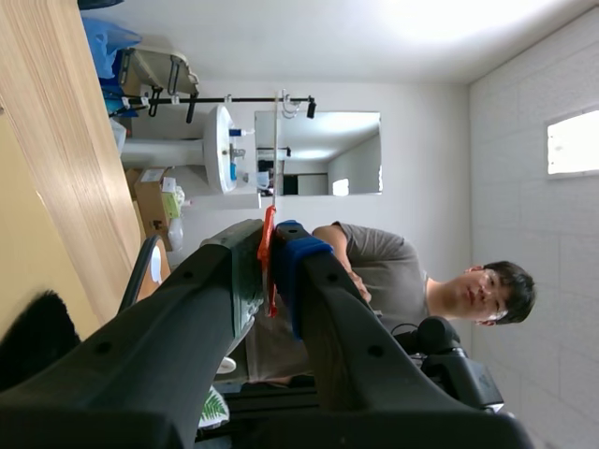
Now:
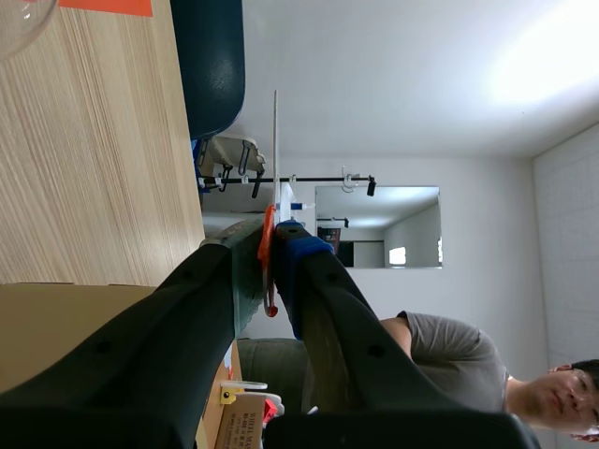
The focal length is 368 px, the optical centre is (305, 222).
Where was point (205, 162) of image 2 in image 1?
[129, 80]
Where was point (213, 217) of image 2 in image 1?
[144, 144]
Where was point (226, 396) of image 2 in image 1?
hidden
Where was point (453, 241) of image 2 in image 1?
[392, 169]
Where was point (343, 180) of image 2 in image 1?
[282, 100]
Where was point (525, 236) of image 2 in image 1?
[458, 162]
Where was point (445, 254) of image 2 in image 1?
[384, 183]
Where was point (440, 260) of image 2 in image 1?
[380, 189]
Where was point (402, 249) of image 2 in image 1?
[345, 180]
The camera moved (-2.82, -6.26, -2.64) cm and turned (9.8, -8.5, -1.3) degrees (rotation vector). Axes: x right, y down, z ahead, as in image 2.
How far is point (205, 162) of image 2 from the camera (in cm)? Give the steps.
Match in image 1: (129, 80)
Lens distortion: small
Without the rotation = (129, 80) rotated by (-9.8, 8.5, 1.3) degrees = (201, 151)
Shift in y = 151 − 162 = -11 px
Pixels from centre = 151 − 222 = -71 px
Depth = (focal length × move down − pixels from centre × move ahead) ÷ shift = (368 × (-6.26) − (-71) × (-2.64)) ÷ (-11) = (-2303.68 − 187.44) ÷ (-11) = -2491.12 ÷ (-11) = 226.5 cm
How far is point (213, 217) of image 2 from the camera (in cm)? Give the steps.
Match in image 1: (144, 144)
Lens distortion: small
Without the rotation = (144, 144) rotated by (-9.8, 8.5, 1.3) degrees = (209, 208)
Shift in y = 208 − 217 = -9 px, too small to triangulate
Depth ≈ 236.6 cm
